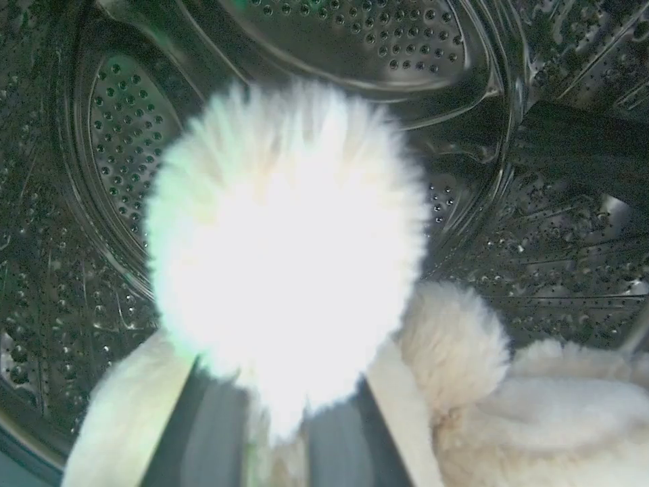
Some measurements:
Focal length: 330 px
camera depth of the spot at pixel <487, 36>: 376 mm
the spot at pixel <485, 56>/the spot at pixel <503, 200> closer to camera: the spot at pixel <485, 56>
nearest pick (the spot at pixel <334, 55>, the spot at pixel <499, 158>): the spot at pixel <334, 55>
